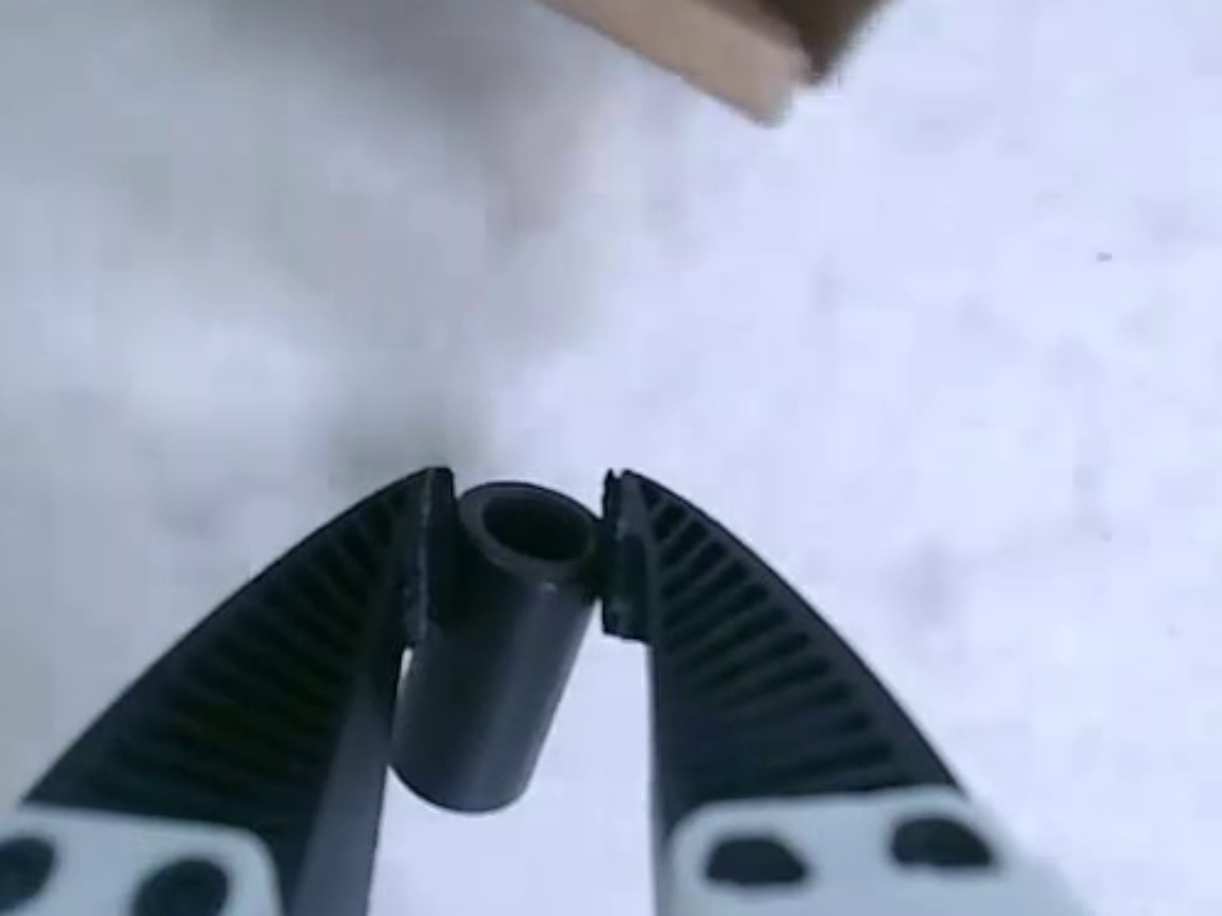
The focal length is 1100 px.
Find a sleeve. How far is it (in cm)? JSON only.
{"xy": [483, 684], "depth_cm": 12.6}
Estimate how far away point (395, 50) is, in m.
0.127
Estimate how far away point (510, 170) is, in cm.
13.3
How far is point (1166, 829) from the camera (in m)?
0.170
